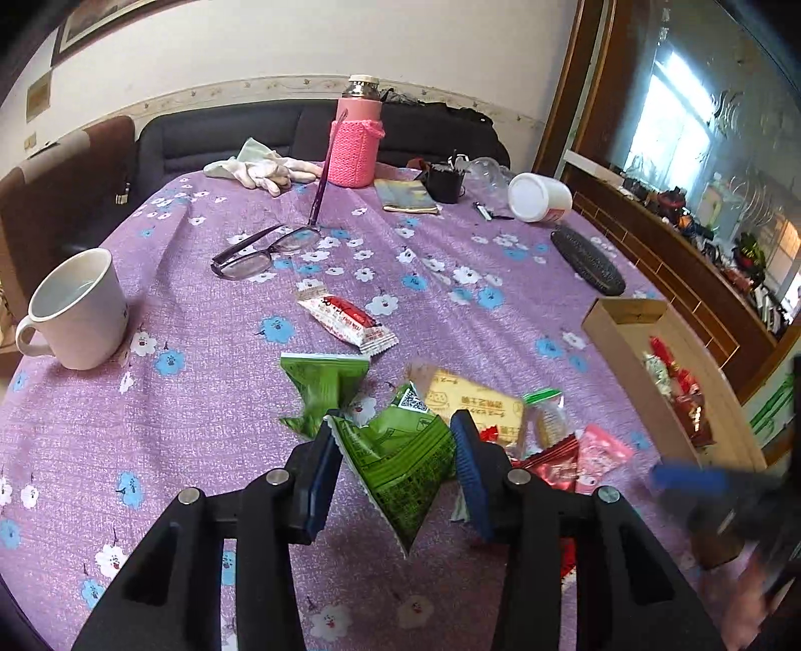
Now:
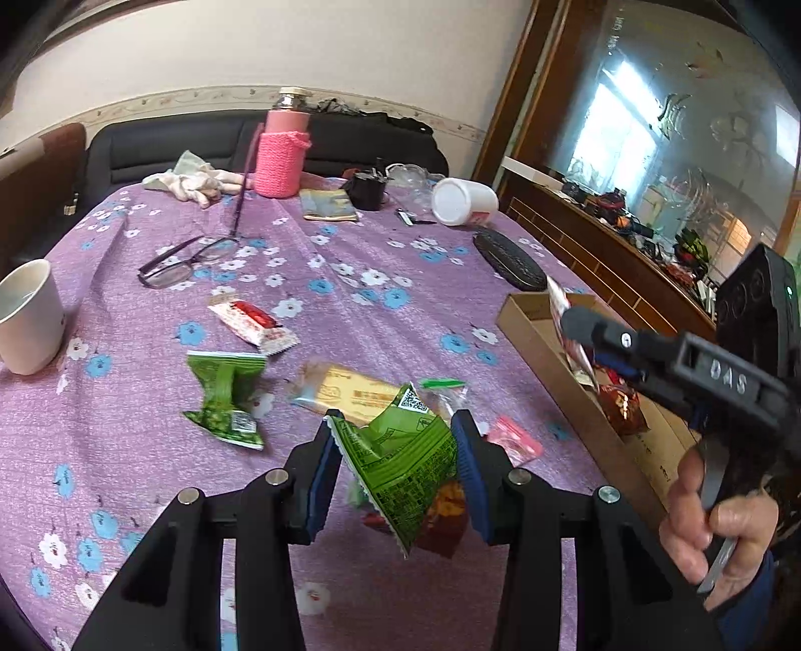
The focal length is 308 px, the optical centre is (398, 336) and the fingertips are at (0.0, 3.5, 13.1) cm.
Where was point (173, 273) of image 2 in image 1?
[250, 263]
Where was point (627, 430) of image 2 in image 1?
[699, 443]
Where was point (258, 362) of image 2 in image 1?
[361, 364]
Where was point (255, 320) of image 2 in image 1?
[353, 318]
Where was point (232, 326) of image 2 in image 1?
[325, 323]
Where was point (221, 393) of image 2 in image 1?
[326, 398]
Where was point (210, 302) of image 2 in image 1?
[299, 296]
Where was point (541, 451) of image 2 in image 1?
[628, 460]
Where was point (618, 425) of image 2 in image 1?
[691, 437]
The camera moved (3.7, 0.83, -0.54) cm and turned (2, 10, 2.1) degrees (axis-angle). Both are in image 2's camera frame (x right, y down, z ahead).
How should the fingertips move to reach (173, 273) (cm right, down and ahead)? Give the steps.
Same point in image 1: (250, 263)
Lens distortion: too large to triangulate
Estimated depth: about 23.9 cm
Right of the camera: about -22.1 cm
Down from the camera: about -6.3 cm
From the fingertips = (right, down, depth) - fingertips = (-22.1, -6.3, 23.9) - (0.0, 3.5, 13.1) = (-22.1, -9.8, 10.8) cm
If I closed now, would that point be between the fingertips? no
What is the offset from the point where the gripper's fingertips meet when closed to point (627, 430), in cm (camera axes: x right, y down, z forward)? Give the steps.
Same point in image 1: (699, 443)
Lens distortion: too large to triangulate
Estimated depth: about 22.2 cm
Right of the camera: about 21.8 cm
Down from the camera: about 8.9 cm
From the fingertips = (right, down, depth) - fingertips = (21.8, 8.9, 22.2) - (0.0, 3.5, 13.1) = (21.8, 5.4, 9.1) cm
If I closed now, would that point be between the fingertips? no
